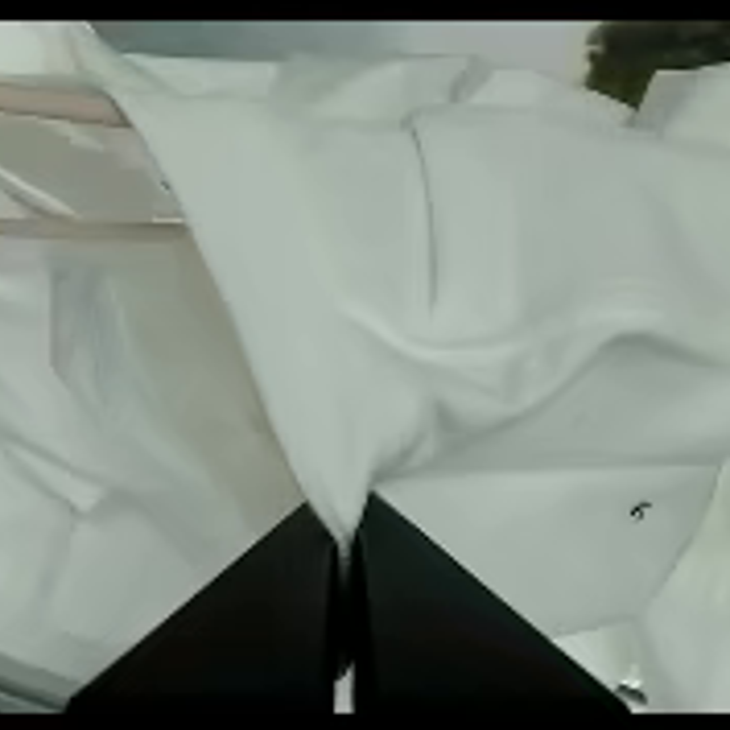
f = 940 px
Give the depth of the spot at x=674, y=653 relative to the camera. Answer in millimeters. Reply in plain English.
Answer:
The distance between the lens and the spot at x=674, y=653 is 417 millimeters.
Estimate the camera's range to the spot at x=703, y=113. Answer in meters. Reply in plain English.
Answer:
The depth of the spot at x=703, y=113 is 0.350 meters.
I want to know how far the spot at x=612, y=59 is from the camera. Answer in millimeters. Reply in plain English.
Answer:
The distance between the lens and the spot at x=612, y=59 is 410 millimeters.
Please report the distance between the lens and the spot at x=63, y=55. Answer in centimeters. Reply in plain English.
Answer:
From where the picture was taken, the spot at x=63, y=55 is about 44.3 centimeters away.
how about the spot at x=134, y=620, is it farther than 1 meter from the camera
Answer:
No
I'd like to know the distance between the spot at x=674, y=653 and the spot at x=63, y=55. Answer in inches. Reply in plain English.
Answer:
Taking depth into account, the spot at x=674, y=653 and the spot at x=63, y=55 are 15.3 inches apart.
